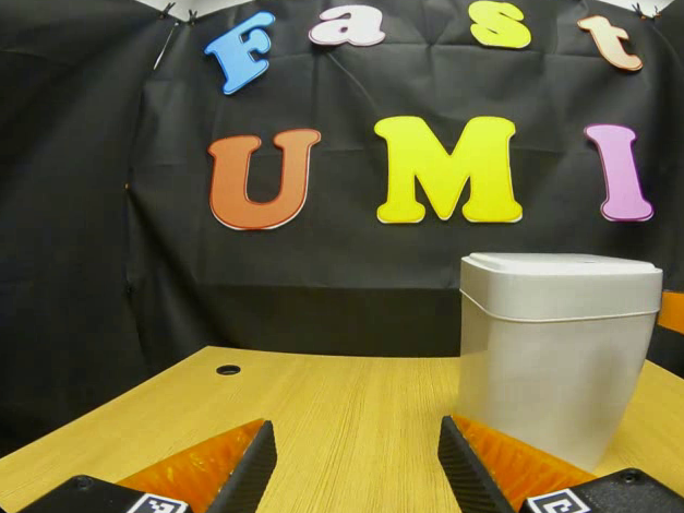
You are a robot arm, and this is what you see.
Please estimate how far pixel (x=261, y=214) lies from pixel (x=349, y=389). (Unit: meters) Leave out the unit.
0.477
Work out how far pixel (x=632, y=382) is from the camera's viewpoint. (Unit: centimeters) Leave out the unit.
22.4
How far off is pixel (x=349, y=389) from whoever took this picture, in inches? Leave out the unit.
22.1
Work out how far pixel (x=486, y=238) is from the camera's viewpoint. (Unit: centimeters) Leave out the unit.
73.6
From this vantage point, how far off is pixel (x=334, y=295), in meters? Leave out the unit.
0.747
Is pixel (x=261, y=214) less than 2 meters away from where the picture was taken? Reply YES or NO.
YES
